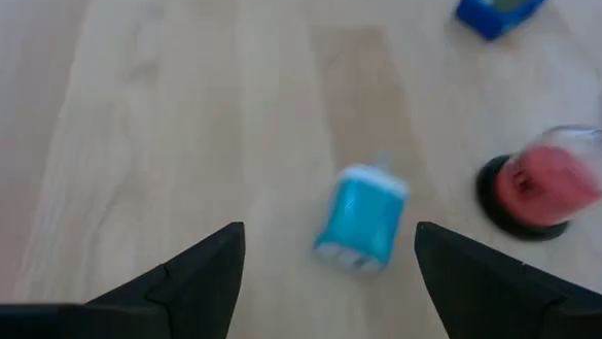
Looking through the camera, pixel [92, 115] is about 17 centimetres away.
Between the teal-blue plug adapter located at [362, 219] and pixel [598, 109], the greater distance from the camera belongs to pixel [598, 109].
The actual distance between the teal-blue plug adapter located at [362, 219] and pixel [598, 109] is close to 18 centimetres.
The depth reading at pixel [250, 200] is 15 centimetres.
